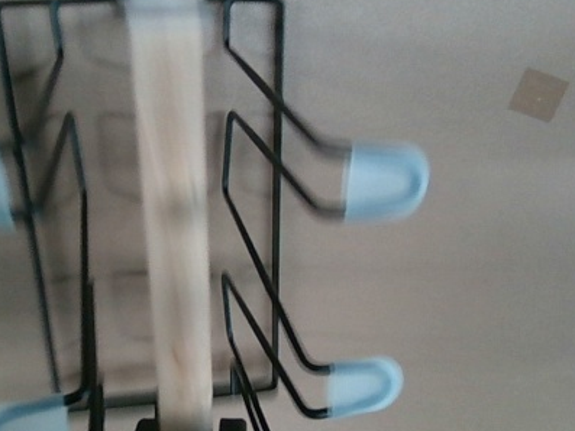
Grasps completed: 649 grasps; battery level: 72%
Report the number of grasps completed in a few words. 649 grasps
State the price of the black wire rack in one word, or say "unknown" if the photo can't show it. Unknown
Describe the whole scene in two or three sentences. A black wire rack with bent prongs stands out against a plain greyish surface, and the prongs have light blue tips. A pale, blurry wooden bar runs from top to bottom in front of the rack. A small brown square is on the surface at the upper right.
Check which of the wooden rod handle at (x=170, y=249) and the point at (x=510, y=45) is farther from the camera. The point at (x=510, y=45)
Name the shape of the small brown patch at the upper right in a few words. Roughly square, slightly tilted
